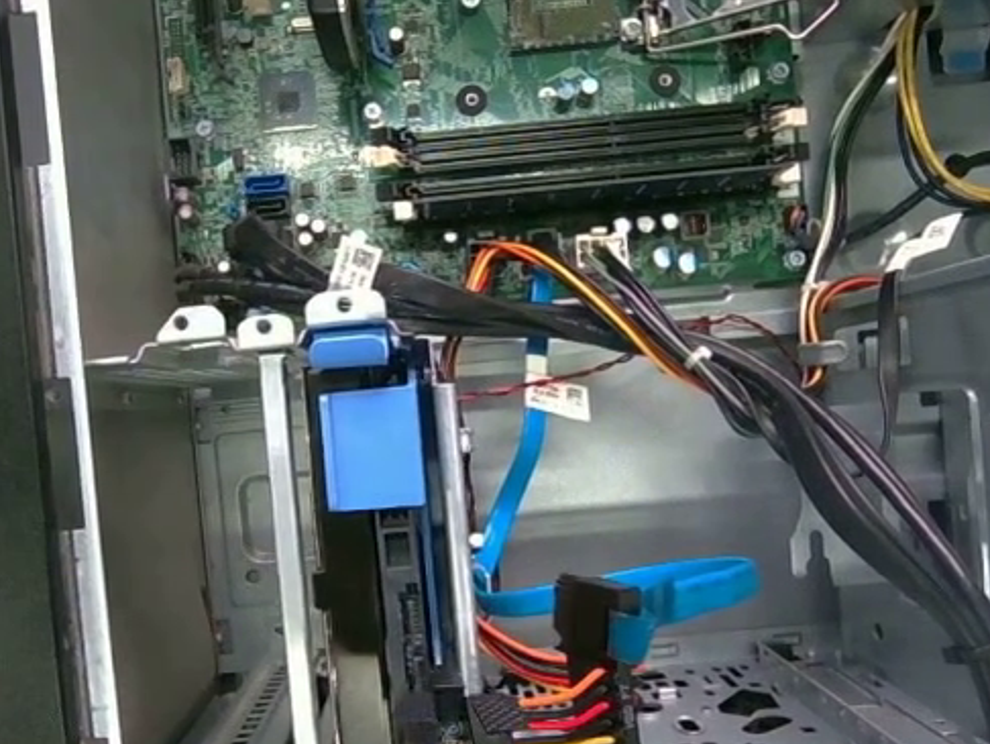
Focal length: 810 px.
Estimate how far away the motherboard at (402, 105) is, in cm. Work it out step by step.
True size ≈ 24.1 cm
Edge pixels: (166, 105), (797, 105)
Size in the image = 797 - 166 = 631 px
Depth = focal length × true size / size in the image = 810 × 24.1 / 631 = 30.9 cm
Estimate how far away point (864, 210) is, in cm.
31.7
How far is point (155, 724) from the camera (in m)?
0.239
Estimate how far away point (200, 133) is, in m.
0.316
